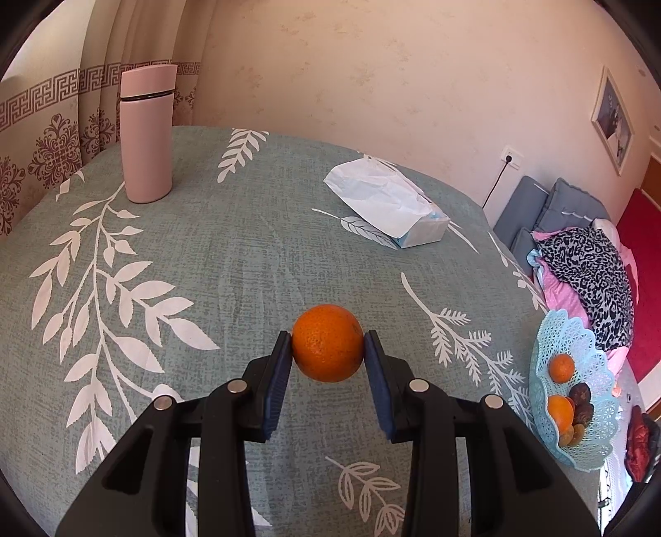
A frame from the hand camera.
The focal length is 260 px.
need width of the orange at (326, 336)
In inches, please.
Answer:
Maybe 1.3 inches.
Tell me the distance from the viewpoint to the pink flask. In inches, please.
Answer:
Its depth is about 7.4 inches.
